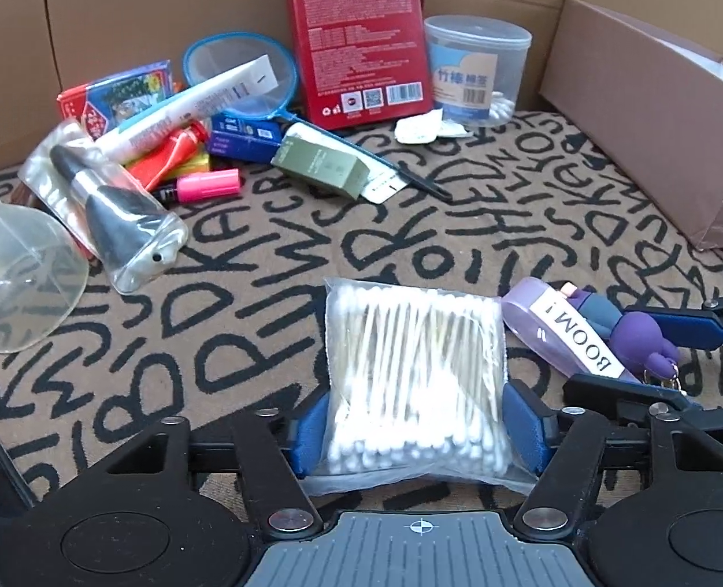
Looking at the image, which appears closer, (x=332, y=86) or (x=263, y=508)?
(x=263, y=508)

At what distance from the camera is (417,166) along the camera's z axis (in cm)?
29.1

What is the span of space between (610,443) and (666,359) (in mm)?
102

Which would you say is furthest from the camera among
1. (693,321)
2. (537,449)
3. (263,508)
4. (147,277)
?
(147,277)

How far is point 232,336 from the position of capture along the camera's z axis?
0.192 meters

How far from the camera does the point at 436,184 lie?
27.6 centimetres

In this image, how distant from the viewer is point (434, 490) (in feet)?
0.460

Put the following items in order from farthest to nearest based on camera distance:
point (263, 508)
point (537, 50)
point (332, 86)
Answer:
point (537, 50)
point (332, 86)
point (263, 508)

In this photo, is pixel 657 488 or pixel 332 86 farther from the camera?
pixel 332 86

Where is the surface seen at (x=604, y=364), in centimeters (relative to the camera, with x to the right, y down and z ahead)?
(9.8, 3.0, 15.4)

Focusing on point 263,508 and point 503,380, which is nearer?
point 263,508

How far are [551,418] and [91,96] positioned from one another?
33.0cm

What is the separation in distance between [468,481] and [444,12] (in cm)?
38.0

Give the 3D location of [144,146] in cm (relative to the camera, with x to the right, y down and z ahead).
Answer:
(-15.0, -9.8, 25.4)

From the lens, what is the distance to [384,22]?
0.939ft

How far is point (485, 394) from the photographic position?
0.135 metres

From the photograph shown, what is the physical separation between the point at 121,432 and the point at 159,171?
168 millimetres

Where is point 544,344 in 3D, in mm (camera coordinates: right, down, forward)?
(77, 22, 170)

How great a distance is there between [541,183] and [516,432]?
0.225 m

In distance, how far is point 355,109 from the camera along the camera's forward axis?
1.035ft

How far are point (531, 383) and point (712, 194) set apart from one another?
0.200 meters

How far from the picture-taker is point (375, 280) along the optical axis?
21.8cm

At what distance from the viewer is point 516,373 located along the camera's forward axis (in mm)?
173
